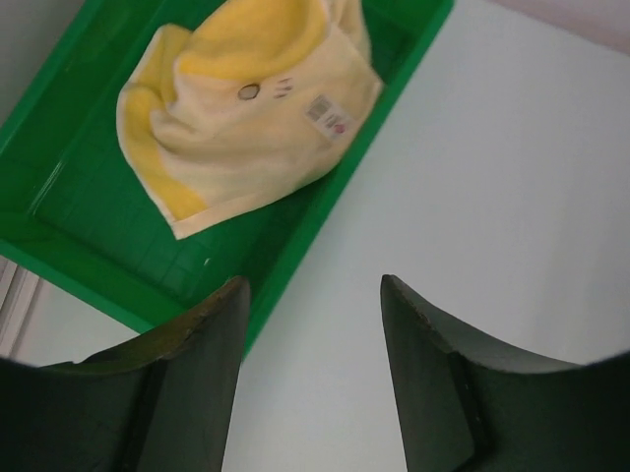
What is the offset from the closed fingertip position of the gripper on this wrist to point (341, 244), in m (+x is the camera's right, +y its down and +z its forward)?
(0.023, -0.011, 0.203)

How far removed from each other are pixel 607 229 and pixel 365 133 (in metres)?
0.271

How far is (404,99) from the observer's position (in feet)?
1.179

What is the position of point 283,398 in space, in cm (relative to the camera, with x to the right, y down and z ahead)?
(-3.2, 14.9, 34.6)

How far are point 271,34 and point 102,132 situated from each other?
171 mm

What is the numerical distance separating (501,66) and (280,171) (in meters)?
0.243

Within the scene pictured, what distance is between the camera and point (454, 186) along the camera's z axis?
36.2 cm

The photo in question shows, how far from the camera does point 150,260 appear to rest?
1.109 ft

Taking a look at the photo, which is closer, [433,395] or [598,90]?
[433,395]

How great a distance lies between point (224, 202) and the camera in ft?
1.109

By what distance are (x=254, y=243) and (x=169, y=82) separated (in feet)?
0.508

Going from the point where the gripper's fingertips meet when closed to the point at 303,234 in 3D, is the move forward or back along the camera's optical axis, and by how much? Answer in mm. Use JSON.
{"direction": "forward", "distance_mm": 147}

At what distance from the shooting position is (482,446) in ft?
0.204

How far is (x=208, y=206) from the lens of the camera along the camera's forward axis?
338 mm

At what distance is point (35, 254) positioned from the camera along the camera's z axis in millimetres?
285

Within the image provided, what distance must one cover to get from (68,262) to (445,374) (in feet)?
1.051

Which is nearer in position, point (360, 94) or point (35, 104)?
point (35, 104)

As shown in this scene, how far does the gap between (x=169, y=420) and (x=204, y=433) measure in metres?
0.024

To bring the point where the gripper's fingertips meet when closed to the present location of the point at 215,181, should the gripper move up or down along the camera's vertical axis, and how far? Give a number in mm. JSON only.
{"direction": "up", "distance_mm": 66}

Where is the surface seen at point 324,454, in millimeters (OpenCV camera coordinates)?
(6, 203, 349)

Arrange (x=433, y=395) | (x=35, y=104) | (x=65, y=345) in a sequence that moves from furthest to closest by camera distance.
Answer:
(x=65, y=345) > (x=35, y=104) > (x=433, y=395)

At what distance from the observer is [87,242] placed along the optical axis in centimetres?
33.4

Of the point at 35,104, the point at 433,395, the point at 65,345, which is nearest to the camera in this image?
the point at 433,395

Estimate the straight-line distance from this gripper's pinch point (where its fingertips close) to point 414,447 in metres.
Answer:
0.069

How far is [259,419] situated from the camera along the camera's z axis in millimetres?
344

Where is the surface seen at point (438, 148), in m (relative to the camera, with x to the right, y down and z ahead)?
(0.116, -0.084, 0.361)

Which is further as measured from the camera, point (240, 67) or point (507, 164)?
point (507, 164)
